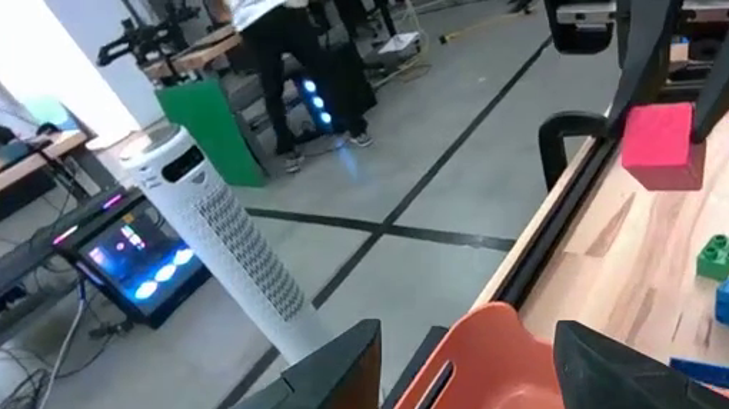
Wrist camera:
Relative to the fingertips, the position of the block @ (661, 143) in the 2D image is higher.
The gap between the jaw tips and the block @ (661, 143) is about 167 millimeters.
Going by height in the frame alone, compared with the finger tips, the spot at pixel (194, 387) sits lower.
